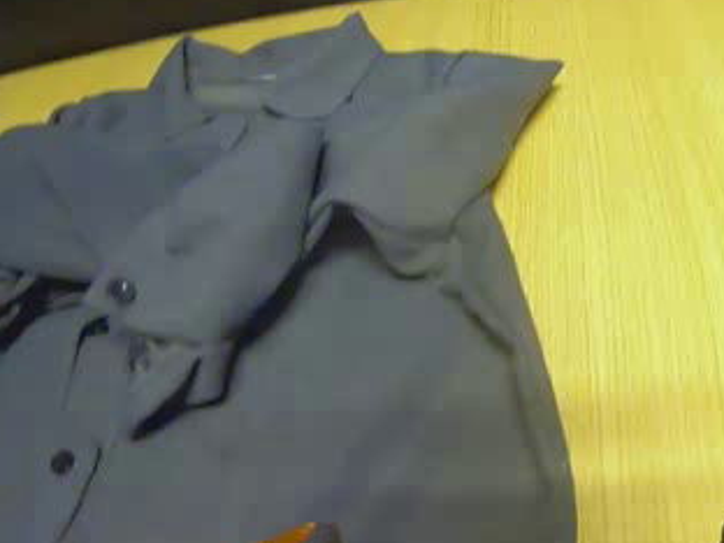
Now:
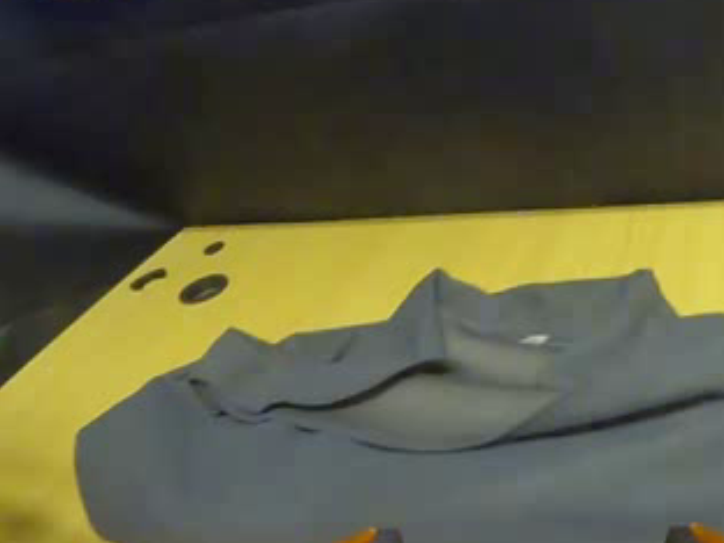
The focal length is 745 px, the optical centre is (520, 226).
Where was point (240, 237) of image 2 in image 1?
[8, 82]
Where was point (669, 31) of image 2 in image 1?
out of view
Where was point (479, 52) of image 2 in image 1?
out of view
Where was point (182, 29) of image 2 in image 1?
out of view
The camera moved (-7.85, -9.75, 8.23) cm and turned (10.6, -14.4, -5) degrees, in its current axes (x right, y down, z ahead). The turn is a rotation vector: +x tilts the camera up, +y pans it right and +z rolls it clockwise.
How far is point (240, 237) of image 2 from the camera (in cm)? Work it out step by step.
Match in image 1: (8, 82)
Lens distortion: too large to triangulate
Estimated depth ~ 78.7 cm
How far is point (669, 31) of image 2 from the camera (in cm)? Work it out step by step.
Match in image 1: out of view, so can't triangulate
Estimated depth ~ 52.3 cm
